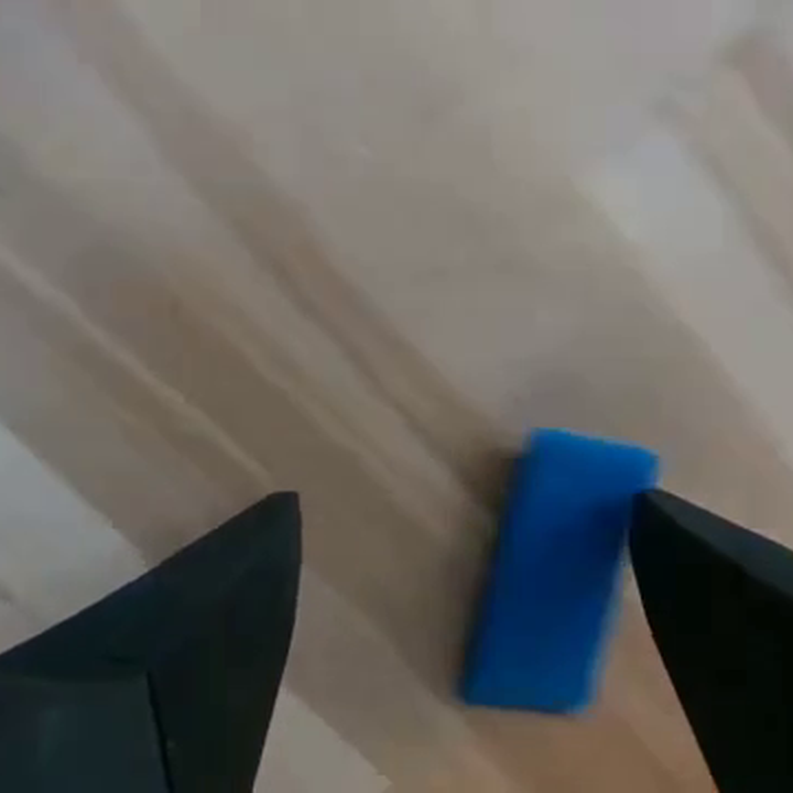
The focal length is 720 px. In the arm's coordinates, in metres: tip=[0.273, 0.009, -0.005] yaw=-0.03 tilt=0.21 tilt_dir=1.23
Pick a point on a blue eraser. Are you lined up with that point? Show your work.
Blue eraser: at (582, 474)
Spot straight below the gripper: (470, 505)
Error right in the picture ≈ 0.016 m
Error up in the picture ≈ 0.007 m
Picture right, in the arm's axes = (cos(yaw), sin(yaw)) = (cos(-0.03), sin(-0.03)) = (1.000, -0.030)
Picture up, in the arm's axes = (-sin(yaw), cos(yaw)) = (0.030, 1.000)
Move = error right × picture right + error up × picture up = 0.016 × (1.000, -0.030) + 0.007 × (0.030, 1.000) = (0.016, 0.007) m
New position = tip + move = (0.273, 0.009) + (0.016, 0.007) = (0.289, 0.016) m
Distance to move = √(0.016² + 0.007²) = 0.017 m
Lined up (within 0.02 m)? 0.017 < 0.02, so yes
